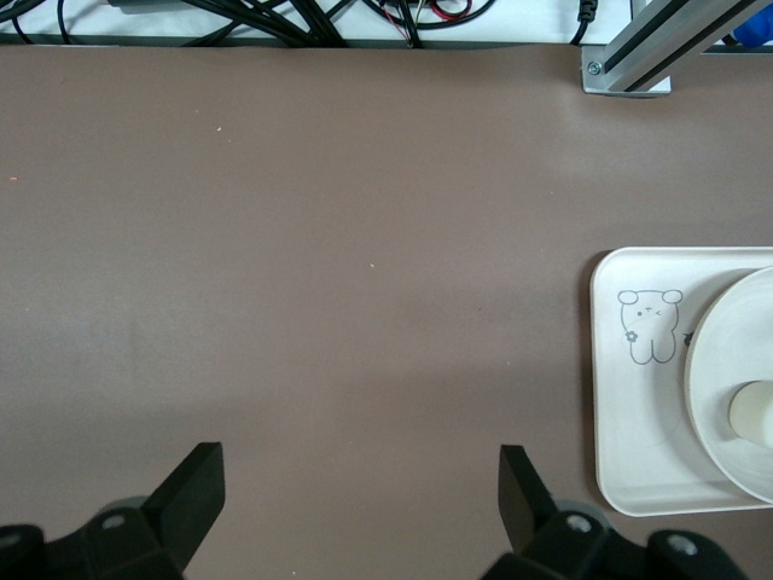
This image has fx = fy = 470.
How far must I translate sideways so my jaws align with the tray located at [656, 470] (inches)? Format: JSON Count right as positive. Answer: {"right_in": 9.2}
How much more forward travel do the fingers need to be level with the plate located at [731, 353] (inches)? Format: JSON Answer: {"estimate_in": 9.4}
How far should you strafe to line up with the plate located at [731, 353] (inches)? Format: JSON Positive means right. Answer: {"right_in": 12.0}
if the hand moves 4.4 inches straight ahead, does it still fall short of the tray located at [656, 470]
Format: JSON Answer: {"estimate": true}
